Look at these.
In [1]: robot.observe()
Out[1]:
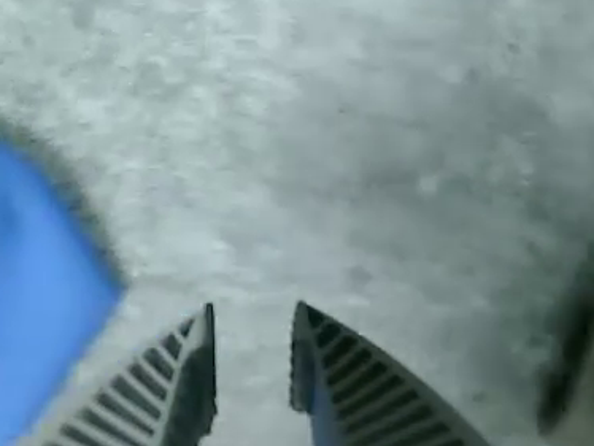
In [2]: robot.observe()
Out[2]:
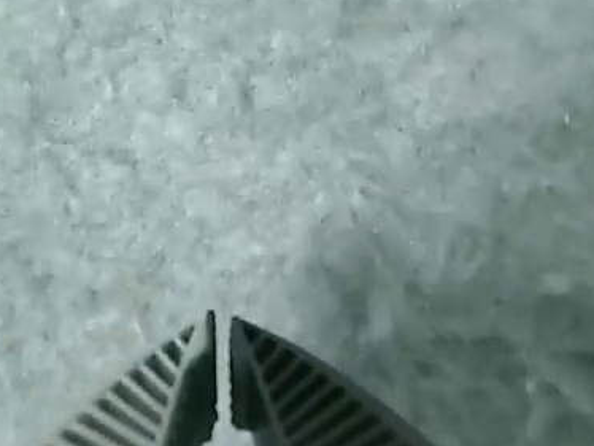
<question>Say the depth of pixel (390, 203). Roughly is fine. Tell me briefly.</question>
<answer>Approximately 17 centimetres.</answer>
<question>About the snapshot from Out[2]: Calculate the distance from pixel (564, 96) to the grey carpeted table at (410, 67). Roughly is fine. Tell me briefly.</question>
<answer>4 centimetres or so.</answer>
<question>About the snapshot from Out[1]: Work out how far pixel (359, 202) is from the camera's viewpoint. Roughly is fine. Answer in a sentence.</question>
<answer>The camera is 18 centimetres from pixel (359, 202).</answer>
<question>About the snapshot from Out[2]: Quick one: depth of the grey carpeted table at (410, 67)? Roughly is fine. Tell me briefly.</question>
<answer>Maybe 18 centimetres.</answer>
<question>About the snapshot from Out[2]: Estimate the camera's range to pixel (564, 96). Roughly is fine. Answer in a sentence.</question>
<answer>It's about 17 centimetres away.</answer>
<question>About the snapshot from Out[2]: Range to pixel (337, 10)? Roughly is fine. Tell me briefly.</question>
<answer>18 centimetres from the camera.</answer>
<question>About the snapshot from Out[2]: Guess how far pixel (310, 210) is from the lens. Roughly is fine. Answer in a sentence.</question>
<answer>That's 17 centimetres.</answer>
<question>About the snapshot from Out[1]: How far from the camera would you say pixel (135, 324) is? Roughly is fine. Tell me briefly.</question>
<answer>Around 18 centimetres.</answer>
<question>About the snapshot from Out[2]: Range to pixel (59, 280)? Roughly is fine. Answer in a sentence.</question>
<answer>Pixel (59, 280) sits about 18 centimetres away.</answer>
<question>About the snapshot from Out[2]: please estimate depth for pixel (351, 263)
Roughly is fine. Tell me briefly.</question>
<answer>Depth: 17 centimetres.</answer>
